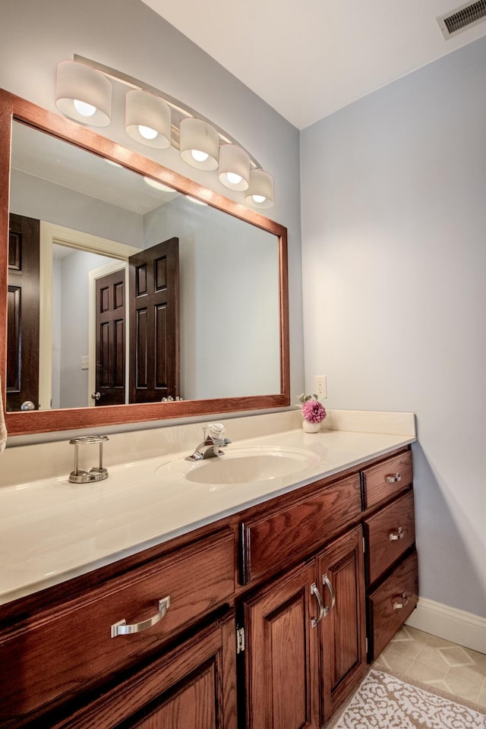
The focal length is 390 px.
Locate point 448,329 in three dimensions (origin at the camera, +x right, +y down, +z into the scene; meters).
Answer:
(0.87, -0.15, 1.65)

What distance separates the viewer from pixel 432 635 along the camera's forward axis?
1650 mm

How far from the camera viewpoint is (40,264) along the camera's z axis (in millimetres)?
1123

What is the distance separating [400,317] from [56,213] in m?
1.44

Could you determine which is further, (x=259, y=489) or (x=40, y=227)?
(x=40, y=227)

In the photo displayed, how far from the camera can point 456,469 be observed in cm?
163

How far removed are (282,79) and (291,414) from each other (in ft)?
5.21

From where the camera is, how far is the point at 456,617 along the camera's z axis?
1607 millimetres

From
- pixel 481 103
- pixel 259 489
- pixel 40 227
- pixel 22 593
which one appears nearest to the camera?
pixel 22 593

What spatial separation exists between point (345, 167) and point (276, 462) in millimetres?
1548

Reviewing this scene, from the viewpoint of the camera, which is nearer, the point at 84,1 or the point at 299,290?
the point at 84,1

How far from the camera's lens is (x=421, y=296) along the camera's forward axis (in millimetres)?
1727

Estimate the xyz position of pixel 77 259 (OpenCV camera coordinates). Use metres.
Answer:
(-0.51, -0.33, 1.21)

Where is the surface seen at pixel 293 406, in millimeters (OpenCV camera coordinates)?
(261, 218, 2014)

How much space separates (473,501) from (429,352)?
0.63m

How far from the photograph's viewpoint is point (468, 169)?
1.62 m

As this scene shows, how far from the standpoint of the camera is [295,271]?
210 cm

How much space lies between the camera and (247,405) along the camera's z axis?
5.72 feet

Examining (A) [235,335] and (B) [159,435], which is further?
(A) [235,335]

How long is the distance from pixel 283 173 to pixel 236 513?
1807 millimetres

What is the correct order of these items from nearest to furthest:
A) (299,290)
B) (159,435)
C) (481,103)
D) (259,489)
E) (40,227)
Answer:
(259,489) → (40,227) → (159,435) → (481,103) → (299,290)

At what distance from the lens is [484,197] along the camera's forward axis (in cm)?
158

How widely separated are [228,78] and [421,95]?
87 cm
